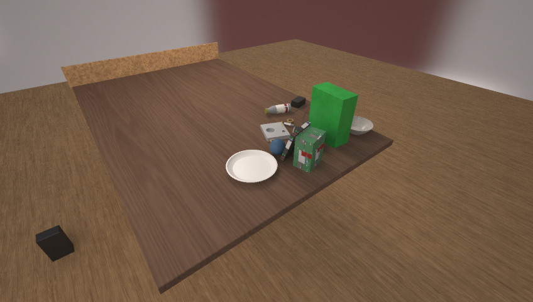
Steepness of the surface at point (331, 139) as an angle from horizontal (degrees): 90
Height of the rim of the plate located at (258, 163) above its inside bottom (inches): 0.6
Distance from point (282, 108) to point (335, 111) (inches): 14.5
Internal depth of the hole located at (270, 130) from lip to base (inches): 0.6
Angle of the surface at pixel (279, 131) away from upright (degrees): 89
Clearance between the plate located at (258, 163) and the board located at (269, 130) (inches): 3.9
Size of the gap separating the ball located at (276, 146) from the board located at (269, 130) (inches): 2.5
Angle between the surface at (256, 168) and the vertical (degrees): 90
